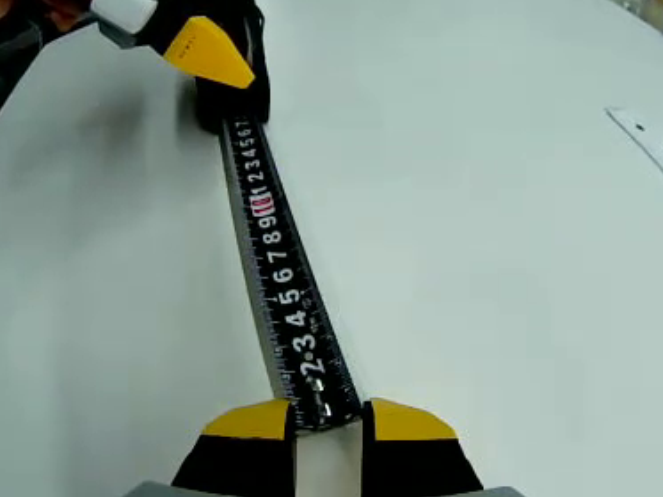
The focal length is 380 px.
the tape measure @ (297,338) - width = 2.5 cm
